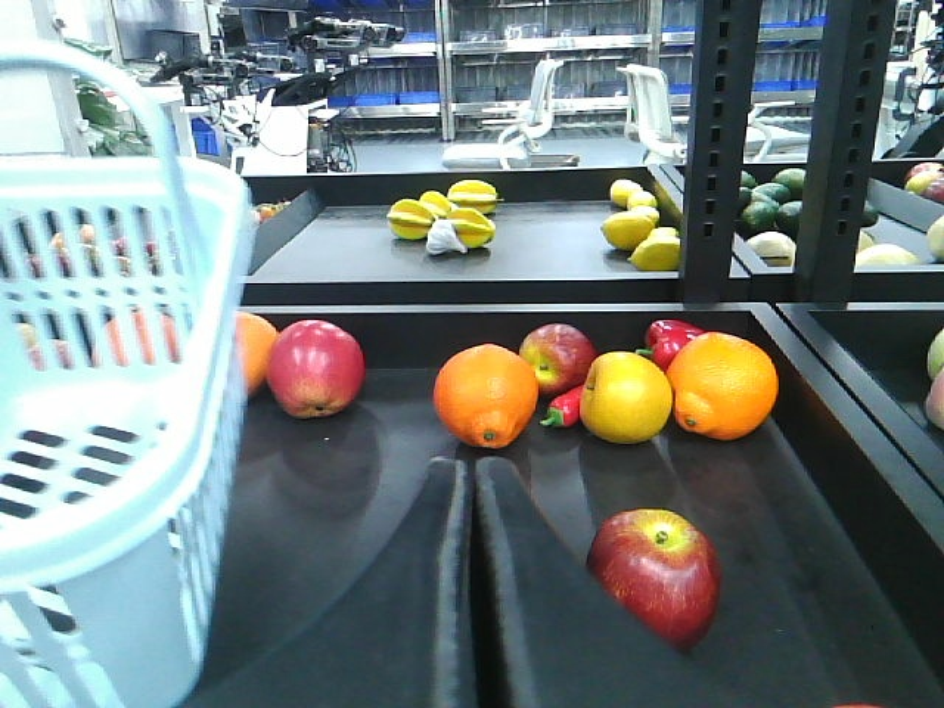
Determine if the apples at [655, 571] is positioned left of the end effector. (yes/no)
no
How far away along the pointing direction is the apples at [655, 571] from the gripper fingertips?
0.234 meters
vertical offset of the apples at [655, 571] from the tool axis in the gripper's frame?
down 0.203 meters
